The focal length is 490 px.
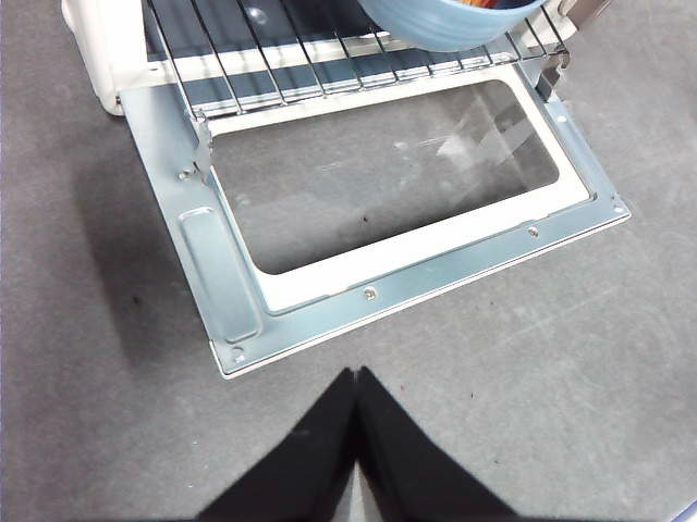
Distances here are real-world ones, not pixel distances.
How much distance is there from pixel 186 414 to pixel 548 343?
23.6cm

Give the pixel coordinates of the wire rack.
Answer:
(284, 64)

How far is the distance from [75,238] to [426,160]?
9.26 inches

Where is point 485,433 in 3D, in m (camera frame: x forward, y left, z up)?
(0.304, -0.079, -0.106)

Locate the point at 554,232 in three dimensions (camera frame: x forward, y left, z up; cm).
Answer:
(32.5, -13.0, 1.9)

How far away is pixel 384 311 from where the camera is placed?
27.1 cm

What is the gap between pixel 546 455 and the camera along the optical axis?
0.311 m

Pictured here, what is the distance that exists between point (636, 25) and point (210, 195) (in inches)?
19.40

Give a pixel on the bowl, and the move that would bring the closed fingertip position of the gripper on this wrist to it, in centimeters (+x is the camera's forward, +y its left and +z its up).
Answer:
(447,24), offset (13.5, -4.6, 15.3)

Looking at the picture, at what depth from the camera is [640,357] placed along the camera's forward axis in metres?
0.360

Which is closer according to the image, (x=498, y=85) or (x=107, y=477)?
(x=107, y=477)

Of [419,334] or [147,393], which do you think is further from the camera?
[419,334]

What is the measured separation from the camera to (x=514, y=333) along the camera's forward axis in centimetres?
33.7

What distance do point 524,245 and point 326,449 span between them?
0.259 metres

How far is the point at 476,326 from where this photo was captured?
1.081 ft

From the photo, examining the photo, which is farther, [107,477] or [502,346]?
[502,346]

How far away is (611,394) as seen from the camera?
341 millimetres

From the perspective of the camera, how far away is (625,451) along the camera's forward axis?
329mm

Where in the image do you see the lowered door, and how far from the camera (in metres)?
(435, 272), 0.288 metres

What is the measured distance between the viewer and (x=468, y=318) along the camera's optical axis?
330mm
